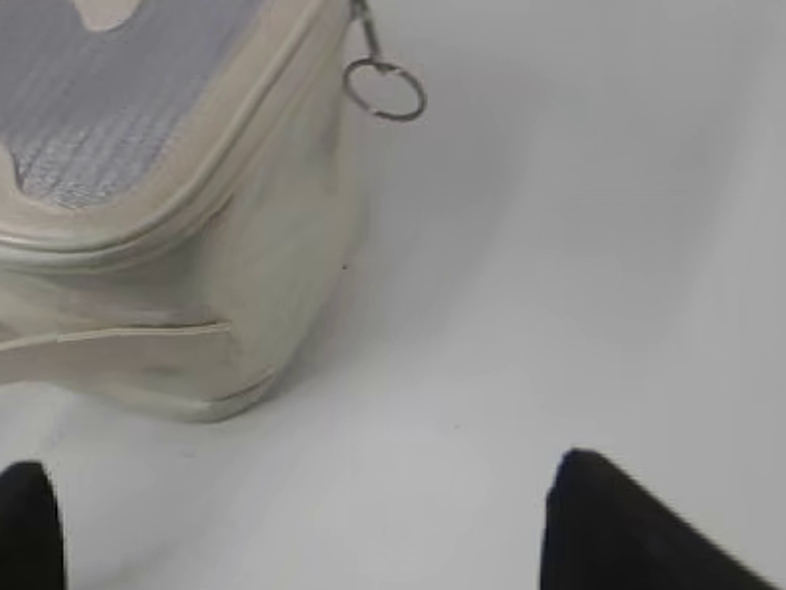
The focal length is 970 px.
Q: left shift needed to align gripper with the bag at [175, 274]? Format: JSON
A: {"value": true}
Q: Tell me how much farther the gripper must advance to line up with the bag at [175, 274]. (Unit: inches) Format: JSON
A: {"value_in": 5.8}
